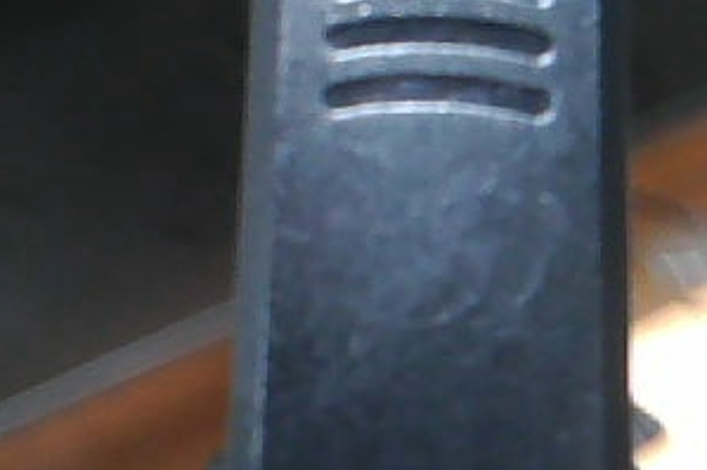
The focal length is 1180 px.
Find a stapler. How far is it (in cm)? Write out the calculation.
Position in the image: (431, 331)
Edges: (237, 360), (625, 360)
Apparent size = 625 - 237 = 388 px
Actual size ≈ 2.9 cm
Depth = focal length * actual size / apparent size = 1180 * 2.9 / 388 = 8.8 cm
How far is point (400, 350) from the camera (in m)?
0.09
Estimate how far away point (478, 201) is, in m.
0.09
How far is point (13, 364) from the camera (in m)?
0.48
